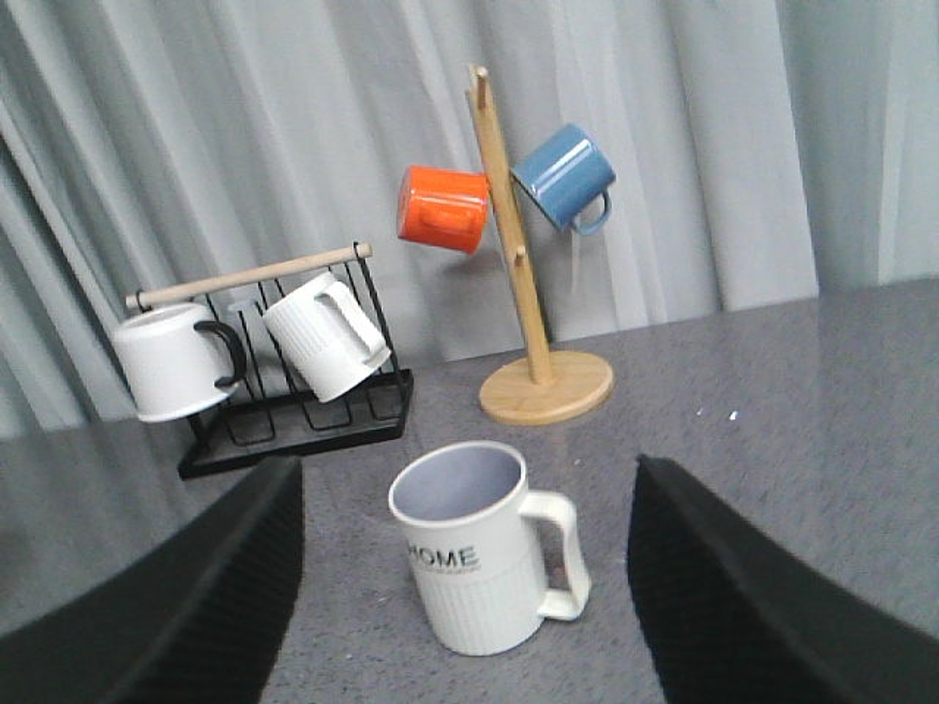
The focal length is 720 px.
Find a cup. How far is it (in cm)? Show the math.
Position in the image: (493, 600)
Opposite edges: (459, 443), (526, 637)
Size in the image = √((526 − 459)² + (637 − 443)²) = 205 px
True size ≈ 12.1 cm
Depth = focal length × true size / size in the image = 720 × 12.1 / 205 = 42.5 cm
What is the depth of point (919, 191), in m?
0.70
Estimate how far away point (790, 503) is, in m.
0.48
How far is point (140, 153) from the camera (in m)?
0.81
